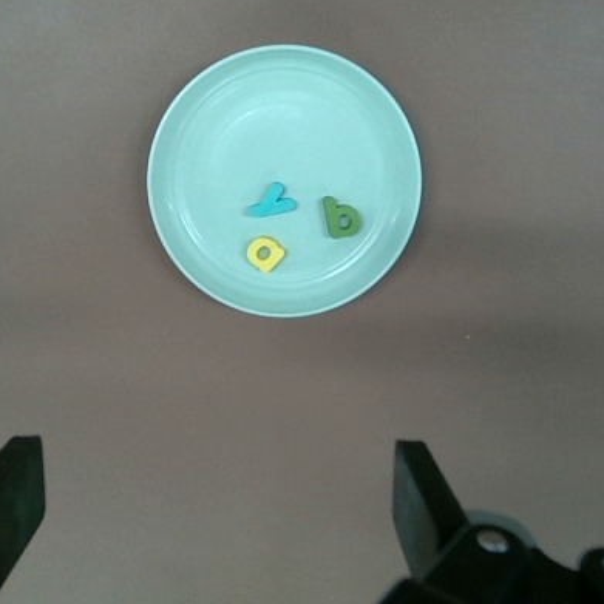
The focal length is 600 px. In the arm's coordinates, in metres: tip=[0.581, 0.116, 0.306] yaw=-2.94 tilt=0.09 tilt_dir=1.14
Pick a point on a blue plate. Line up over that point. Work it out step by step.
Blue plate: at (292, 118)
Going straight down, the gripper lands at: (265, 241)
Error right in the picture: about 0.021 m
Error up in the picture: about 0.093 m
Picture right, in the arm's axes = (cos(yaw), sin(yaw)) = (cos(-2.94), sin(-2.94)) = (-0.980, -0.200)
Picture up, in the arm's axes = (-sin(yaw), cos(yaw)) = (0.200, -0.980)
Move = error right * picture right + error up * picture up = 0.021 * (-0.980, -0.200) + 0.093 * (0.200, -0.980) = (-0.002, -0.095) m
Target = tip + move = (0.581, 0.116) + (-0.002, -0.095) = (0.579, 0.021) m
Length of the move = sqrt((-0.002)^2 + (-0.095)^2) = 0.095 m
Lined up before the move (within 0.02 m)? 0.095 >= 0.02, so no
